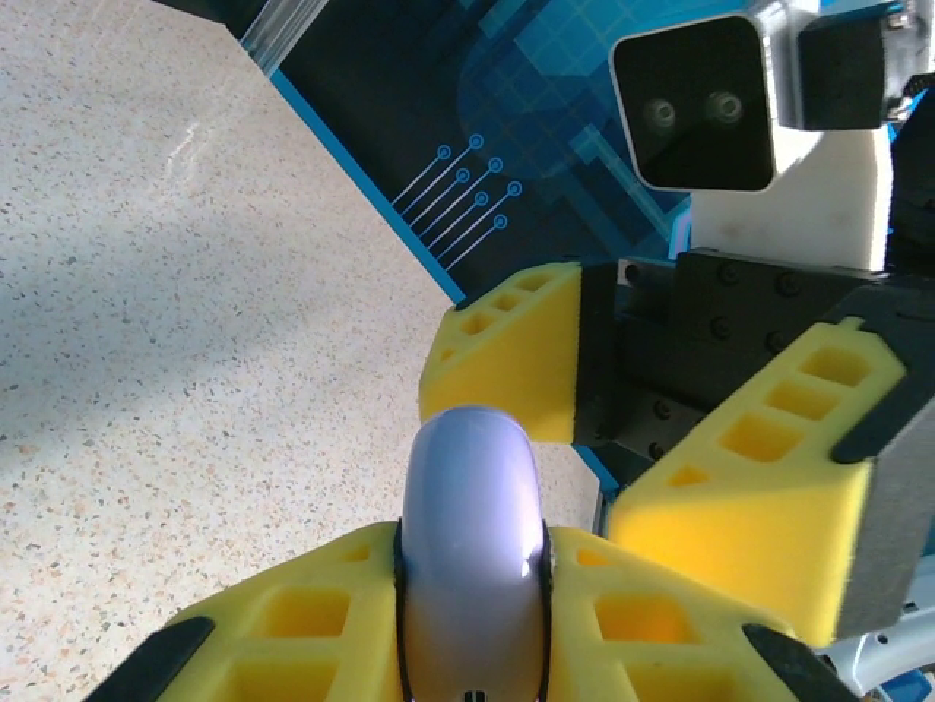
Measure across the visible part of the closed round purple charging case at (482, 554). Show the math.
True size ≈ 2.1 cm
Opposite edges: (395, 554), (550, 554)
Size in pixels = 550 - 395 = 155 px
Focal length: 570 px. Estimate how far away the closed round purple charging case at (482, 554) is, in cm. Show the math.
Depth = focal length * true size / size in pixels = 570 * 2.1 / 155 = 7.7 cm
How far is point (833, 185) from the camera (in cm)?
13.2
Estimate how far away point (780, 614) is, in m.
0.091
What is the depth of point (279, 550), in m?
0.304
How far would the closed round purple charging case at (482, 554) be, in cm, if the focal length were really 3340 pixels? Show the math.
Depth = focal length * true size / size in pixels = 3340 * 2.1 / 155 = 45.3 cm
